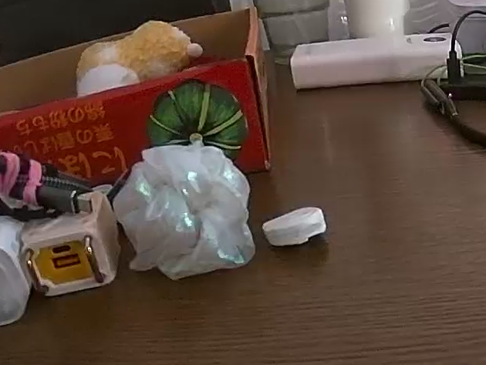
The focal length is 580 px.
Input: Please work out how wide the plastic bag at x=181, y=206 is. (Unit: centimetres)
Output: 5.9 cm
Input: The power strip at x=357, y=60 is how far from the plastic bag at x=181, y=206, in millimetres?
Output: 285 mm
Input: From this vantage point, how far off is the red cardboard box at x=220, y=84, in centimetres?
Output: 31.4 cm
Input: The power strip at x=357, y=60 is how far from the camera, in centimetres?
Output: 44.9 cm
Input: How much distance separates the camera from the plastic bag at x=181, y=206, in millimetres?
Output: 241 mm
